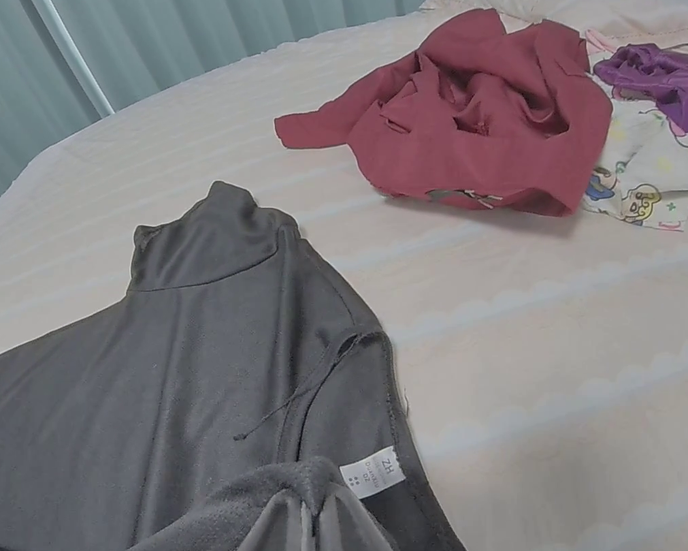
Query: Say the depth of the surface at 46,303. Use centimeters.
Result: 35.2 centimeters
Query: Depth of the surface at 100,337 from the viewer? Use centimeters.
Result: 28.1 centimeters
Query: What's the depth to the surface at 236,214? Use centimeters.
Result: 33.7 centimeters
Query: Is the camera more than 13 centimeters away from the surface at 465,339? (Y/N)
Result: Y
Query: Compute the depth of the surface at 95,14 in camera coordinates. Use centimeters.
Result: 101.3 centimeters
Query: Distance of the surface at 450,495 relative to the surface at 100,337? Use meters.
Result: 0.316 meters
